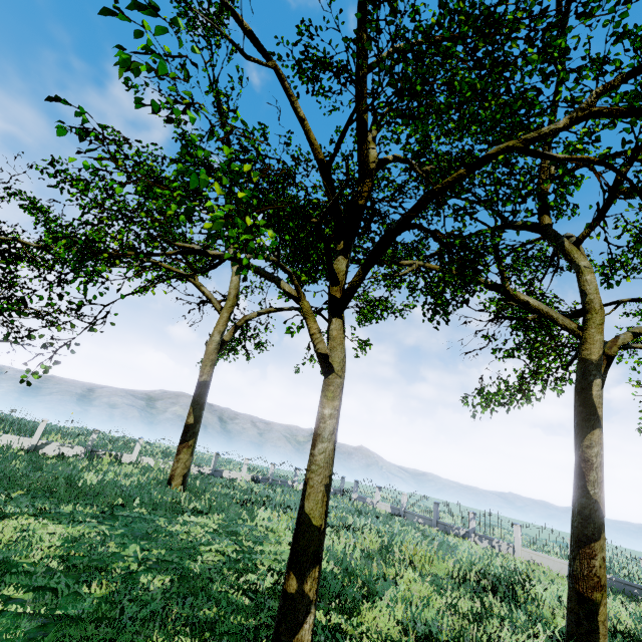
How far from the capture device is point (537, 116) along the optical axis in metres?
9.49

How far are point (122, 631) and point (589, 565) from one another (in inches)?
458

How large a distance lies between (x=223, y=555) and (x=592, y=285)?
1652cm

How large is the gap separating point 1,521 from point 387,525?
21.1 m

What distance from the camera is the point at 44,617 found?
19.5 feet

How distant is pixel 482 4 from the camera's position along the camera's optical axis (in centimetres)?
944

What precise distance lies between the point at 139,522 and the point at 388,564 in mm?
10015

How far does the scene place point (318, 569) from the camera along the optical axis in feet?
22.5

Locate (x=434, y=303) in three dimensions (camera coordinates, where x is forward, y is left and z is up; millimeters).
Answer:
(12562, -4456, 687)

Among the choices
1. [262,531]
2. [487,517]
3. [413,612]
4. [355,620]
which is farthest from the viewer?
[487,517]

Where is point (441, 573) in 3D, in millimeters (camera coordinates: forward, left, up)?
(12945, -4875, -10174)

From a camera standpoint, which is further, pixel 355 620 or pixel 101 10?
pixel 355 620

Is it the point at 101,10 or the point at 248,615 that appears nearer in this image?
the point at 101,10

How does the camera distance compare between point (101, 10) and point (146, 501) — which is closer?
point (101, 10)

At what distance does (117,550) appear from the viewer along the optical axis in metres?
9.57

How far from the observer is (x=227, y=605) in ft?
25.6

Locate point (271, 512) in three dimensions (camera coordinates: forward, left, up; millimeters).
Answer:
(19234, 2975, -11450)

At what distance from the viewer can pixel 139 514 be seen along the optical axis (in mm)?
13594

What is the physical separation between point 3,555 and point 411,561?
14408mm

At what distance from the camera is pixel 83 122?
501 cm

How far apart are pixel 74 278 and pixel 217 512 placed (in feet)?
45.8

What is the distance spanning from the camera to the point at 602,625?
8.53 metres

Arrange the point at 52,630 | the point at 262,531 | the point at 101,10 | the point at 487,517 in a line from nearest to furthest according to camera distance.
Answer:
1. the point at 101,10
2. the point at 52,630
3. the point at 262,531
4. the point at 487,517
